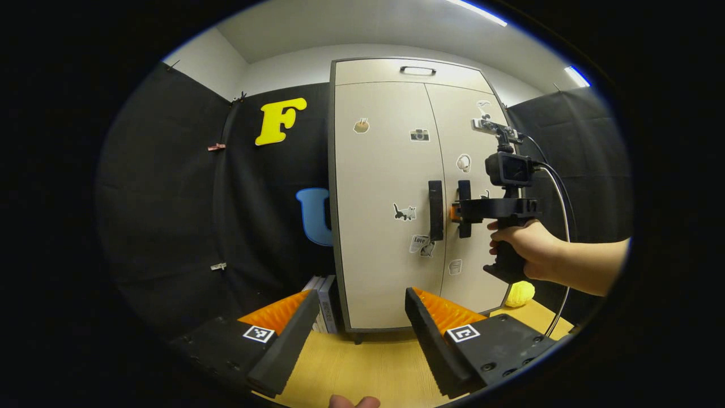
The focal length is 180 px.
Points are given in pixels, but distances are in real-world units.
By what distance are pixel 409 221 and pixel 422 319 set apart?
1.075ft

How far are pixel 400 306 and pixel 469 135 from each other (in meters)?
0.561

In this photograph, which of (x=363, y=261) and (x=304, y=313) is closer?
(x=304, y=313)

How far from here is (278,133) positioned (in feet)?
2.632

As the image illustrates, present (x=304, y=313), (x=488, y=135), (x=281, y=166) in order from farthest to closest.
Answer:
(x=281, y=166), (x=488, y=135), (x=304, y=313)

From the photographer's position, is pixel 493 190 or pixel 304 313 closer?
pixel 304 313

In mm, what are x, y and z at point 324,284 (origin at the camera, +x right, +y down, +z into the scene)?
(-136, 324, 594)

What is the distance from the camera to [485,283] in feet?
1.305

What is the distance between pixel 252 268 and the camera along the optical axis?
0.816 metres

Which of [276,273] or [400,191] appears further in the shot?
[276,273]

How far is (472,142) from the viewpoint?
379mm

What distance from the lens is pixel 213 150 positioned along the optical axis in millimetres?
680

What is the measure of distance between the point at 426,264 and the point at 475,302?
10.08 inches

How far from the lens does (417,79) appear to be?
0.384 metres

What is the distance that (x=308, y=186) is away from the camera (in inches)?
32.92

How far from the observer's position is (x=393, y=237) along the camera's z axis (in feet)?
1.359

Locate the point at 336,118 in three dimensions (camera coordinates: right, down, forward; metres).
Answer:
(-0.064, -0.253, 0.407)

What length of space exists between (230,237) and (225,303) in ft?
1.471

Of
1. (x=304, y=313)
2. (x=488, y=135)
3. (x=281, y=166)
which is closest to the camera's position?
(x=304, y=313)

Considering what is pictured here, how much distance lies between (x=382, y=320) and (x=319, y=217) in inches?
22.73

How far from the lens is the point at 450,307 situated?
0.323ft

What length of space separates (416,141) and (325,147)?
545mm

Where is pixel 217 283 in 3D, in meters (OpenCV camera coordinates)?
(-0.765, 0.464, 0.651)
